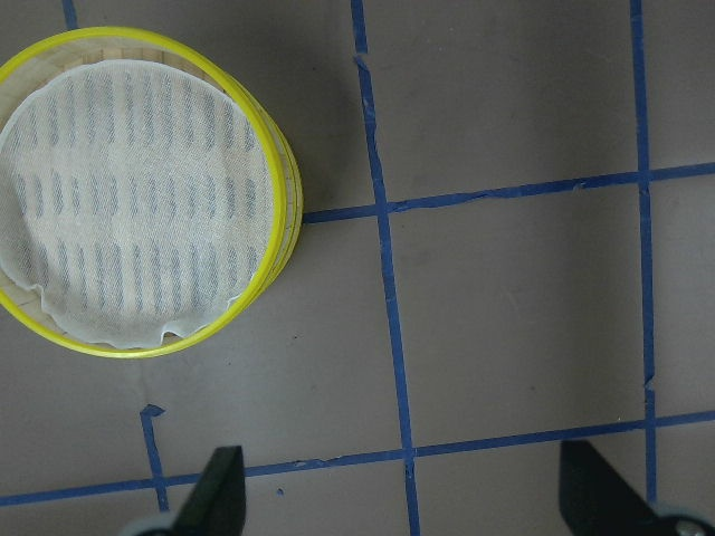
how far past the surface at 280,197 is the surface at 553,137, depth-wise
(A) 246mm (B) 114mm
B
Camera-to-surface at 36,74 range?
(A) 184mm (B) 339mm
B
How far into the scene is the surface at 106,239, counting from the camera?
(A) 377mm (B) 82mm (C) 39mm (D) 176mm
A
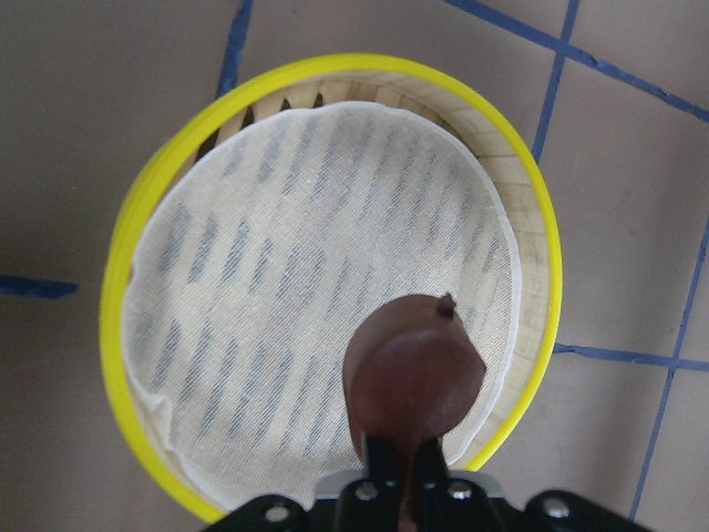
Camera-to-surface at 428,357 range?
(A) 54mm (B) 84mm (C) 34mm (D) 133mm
D
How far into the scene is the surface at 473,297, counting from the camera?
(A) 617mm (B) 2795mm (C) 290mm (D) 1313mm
C
